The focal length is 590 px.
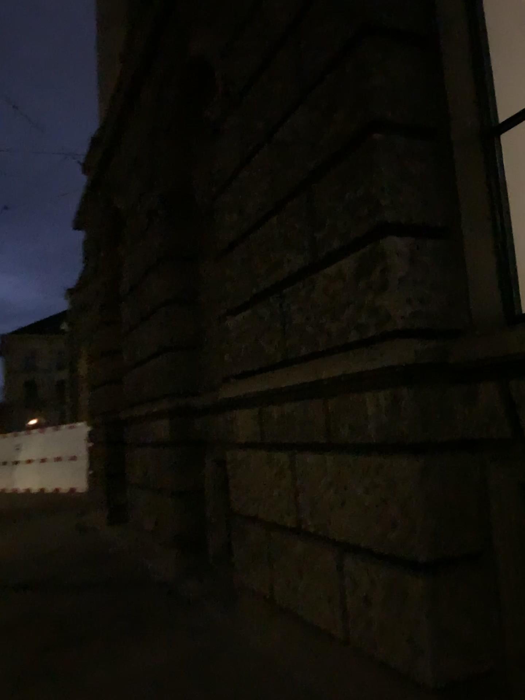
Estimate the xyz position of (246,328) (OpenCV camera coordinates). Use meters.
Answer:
(-0.11, -0.10, 4.18)

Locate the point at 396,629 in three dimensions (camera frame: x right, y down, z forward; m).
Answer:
(0.61, 1.29, 2.62)

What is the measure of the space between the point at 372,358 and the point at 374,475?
1.87 ft

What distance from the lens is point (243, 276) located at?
4207 millimetres

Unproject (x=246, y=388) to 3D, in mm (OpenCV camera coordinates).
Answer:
(-107, 322, 4113)

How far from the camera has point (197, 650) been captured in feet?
12.9

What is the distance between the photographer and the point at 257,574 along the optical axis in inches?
161

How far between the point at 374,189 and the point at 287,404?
1.38 metres

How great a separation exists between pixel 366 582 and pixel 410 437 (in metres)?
0.79

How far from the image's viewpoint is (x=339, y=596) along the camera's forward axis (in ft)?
10.1

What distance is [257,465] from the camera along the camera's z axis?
4.04m

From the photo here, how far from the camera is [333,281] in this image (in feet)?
10.4

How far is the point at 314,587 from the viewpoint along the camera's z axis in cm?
332

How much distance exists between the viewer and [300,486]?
347cm

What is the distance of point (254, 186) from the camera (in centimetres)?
406

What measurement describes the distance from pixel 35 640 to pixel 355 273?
3.56 metres
